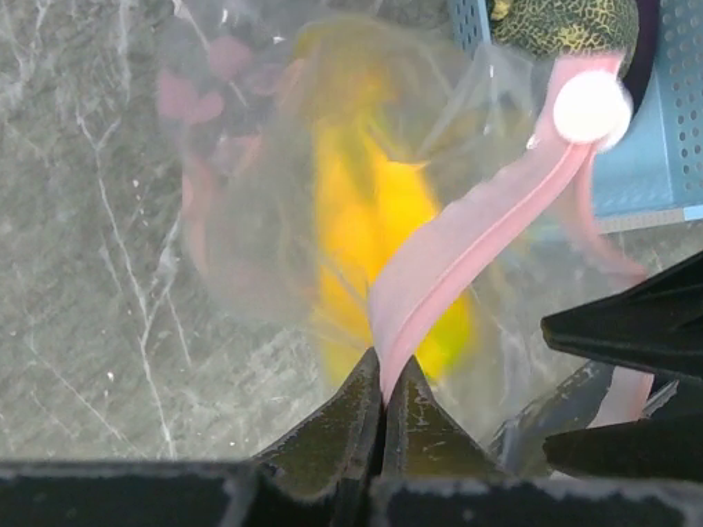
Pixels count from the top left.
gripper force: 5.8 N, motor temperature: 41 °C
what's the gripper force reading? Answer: 5.8 N
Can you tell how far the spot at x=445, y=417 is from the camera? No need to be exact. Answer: 0.10 m
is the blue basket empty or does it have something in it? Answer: it has something in it
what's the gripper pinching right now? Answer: it's pinching the pink strip along the edge of a clear plastic bag.
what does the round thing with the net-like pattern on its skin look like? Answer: it looks like a melon with a netted rind.
